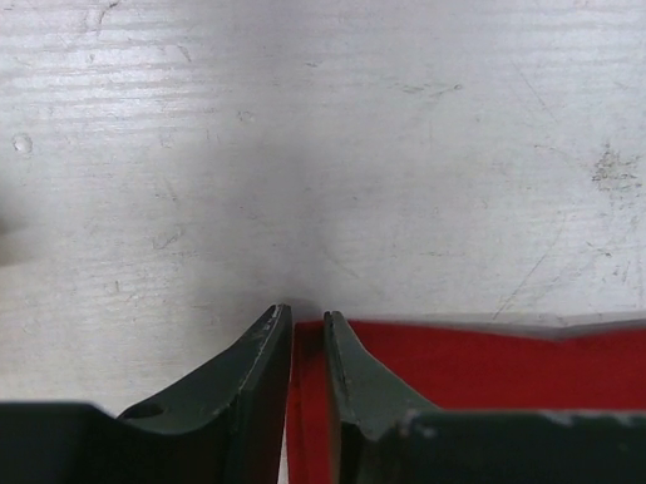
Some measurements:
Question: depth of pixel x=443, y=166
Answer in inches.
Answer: About 5.6 in.

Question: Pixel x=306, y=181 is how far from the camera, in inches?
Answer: About 5.4 in.

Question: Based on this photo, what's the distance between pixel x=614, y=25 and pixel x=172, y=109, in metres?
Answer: About 0.121 m.

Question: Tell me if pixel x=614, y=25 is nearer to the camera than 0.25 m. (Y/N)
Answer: Y.

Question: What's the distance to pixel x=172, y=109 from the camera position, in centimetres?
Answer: About 12.7 cm.

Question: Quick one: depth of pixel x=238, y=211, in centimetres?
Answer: About 13.8 cm.

